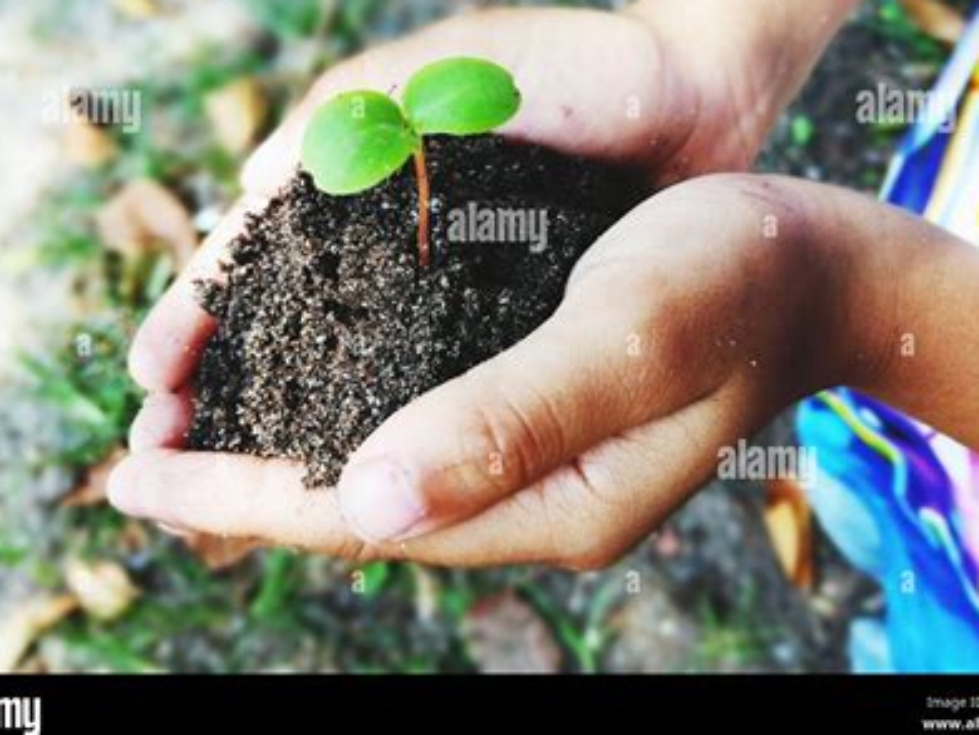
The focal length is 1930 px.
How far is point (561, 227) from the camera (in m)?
0.440
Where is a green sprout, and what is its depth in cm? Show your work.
Position in the image: (402, 126)
Edges: (310, 171), (513, 79)
Size in pixels = sqrt((513 - 310)^2 + (171 - 79)^2) = 223 px
Real size ≈ 4.7 cm
Distance = focal length * real size / size in pixels = 1930 * 4.7 / 223 = 40.7 cm
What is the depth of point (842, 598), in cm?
60.7
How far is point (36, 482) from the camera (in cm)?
58.6
